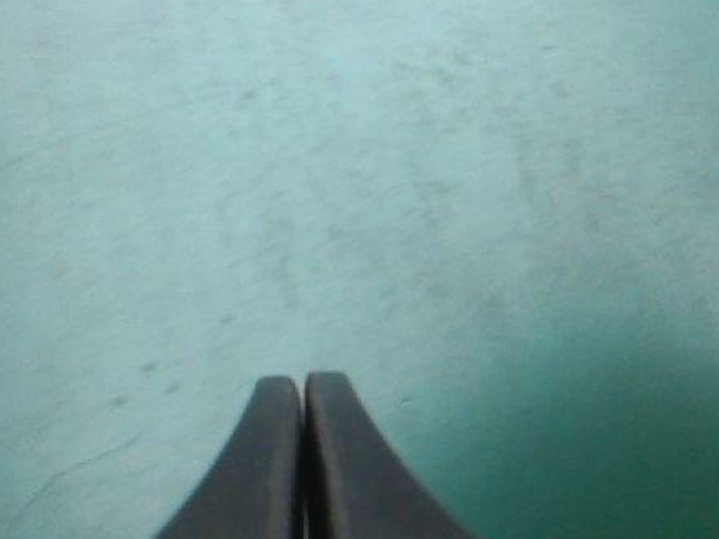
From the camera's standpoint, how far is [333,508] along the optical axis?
8.3cm

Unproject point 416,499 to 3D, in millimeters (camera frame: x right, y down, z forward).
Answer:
(6, 23, 85)

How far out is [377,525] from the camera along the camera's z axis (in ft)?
0.259

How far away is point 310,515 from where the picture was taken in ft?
0.327

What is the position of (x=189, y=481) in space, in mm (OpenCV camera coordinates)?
(-47, 58, 222)

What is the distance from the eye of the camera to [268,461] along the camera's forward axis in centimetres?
9.1

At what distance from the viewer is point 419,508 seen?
3.25 inches

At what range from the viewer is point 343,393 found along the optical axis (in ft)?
0.359

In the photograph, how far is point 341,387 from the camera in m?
0.113

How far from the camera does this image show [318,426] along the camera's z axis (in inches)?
3.91

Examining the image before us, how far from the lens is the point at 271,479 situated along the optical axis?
8.7 centimetres
